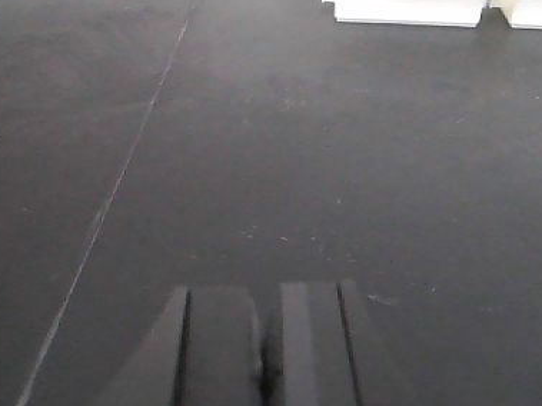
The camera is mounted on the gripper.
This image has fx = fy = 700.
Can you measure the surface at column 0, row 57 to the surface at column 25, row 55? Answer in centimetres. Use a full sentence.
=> The segment joining the surface at column 0, row 57 and the surface at column 25, row 55 has a length of 1.9 centimetres.
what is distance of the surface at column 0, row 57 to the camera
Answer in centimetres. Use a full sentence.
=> Along the camera's viewing axis, the surface at column 0, row 57 is 55.5 centimetres out.
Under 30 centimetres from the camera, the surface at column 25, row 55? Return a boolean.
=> false
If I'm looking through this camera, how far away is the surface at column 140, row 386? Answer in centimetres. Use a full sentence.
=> The surface at column 140, row 386 appears at a camera distance of 8.8 centimetres.
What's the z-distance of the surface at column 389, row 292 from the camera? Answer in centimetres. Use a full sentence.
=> The surface at column 389, row 292 lies at roughly 34.7 centimetres from the camera.
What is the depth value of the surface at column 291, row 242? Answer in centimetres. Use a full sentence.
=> The surface at column 291, row 242 is at a depth of 37.6 centimetres.
